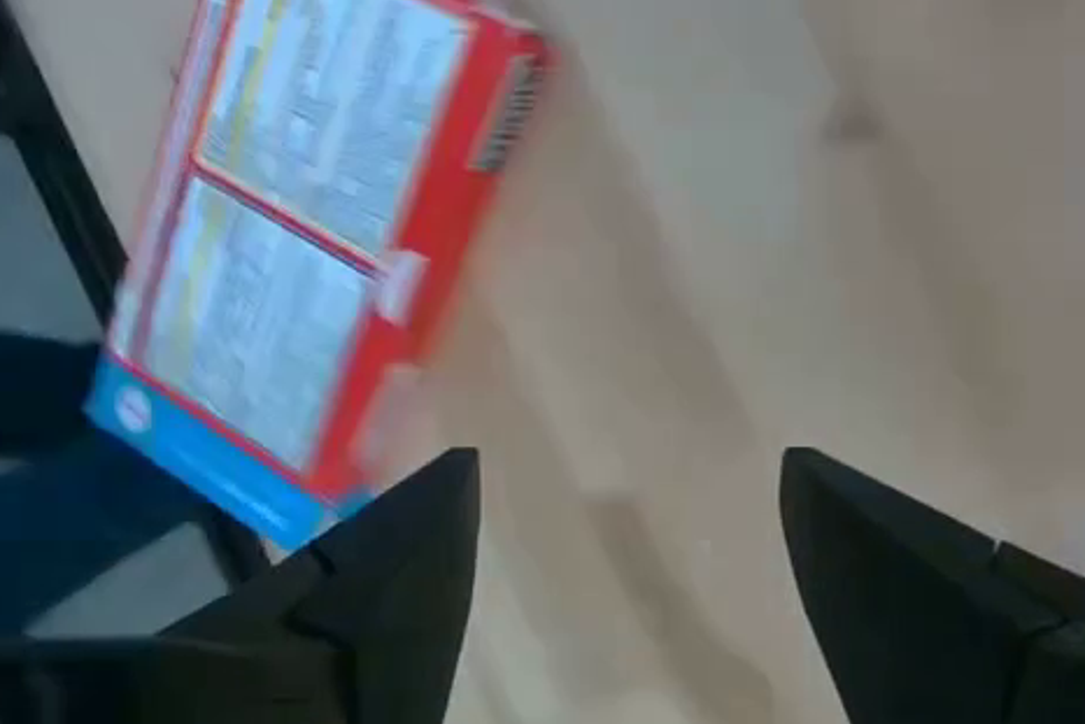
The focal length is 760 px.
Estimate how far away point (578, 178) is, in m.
0.165
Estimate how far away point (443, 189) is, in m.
0.159
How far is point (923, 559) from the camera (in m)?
0.071
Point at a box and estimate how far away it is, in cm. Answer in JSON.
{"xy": [313, 222], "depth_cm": 16.9}
